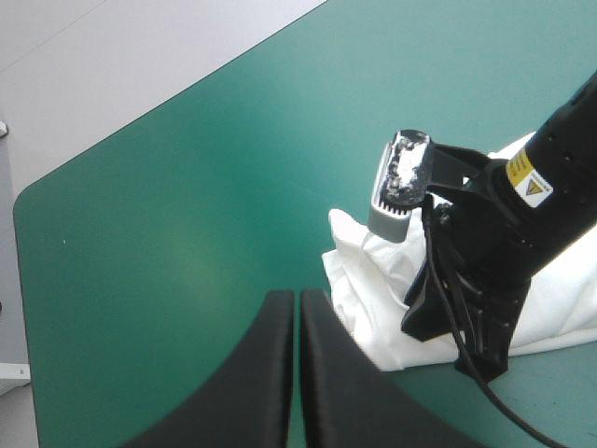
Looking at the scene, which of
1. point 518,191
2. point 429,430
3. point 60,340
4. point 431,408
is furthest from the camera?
point 60,340

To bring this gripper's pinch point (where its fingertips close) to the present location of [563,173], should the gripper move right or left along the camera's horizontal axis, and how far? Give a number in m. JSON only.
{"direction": "right", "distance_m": 0.131}

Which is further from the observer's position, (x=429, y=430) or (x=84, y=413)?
(x=84, y=413)

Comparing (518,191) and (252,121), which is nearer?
(518,191)

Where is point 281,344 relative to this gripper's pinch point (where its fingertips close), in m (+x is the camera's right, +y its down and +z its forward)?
(-0.004, -0.004, -0.031)

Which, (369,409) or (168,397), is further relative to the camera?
(168,397)

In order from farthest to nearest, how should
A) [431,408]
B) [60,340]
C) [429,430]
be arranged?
[60,340] → [431,408] → [429,430]

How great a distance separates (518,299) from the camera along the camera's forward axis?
0.284m

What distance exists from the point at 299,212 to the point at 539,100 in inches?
10.49

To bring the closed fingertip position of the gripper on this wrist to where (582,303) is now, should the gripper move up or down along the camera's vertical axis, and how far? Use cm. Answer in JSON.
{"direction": "down", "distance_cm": 5.4}

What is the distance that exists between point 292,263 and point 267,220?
0.198 ft

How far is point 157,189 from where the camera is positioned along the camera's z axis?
589mm

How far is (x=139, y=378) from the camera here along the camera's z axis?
498 mm

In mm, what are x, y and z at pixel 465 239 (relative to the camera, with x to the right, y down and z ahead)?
(105, 24, 286)

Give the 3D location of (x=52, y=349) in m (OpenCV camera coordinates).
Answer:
(-0.285, 0.175, 0.549)

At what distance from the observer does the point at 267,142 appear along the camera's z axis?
55.9 cm

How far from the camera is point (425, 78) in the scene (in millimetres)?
516

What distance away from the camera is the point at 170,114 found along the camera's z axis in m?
0.631

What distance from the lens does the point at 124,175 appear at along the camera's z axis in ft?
2.026

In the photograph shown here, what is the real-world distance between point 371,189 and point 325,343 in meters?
0.411

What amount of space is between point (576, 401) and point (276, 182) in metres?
0.345

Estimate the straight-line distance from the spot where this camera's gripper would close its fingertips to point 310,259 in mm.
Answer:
365

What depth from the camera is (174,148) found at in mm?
605

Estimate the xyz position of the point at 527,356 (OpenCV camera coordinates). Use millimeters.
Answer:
(194, 129, 388)

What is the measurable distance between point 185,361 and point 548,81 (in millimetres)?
468

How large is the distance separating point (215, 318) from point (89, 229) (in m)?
0.229

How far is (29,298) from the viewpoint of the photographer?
59.1 centimetres
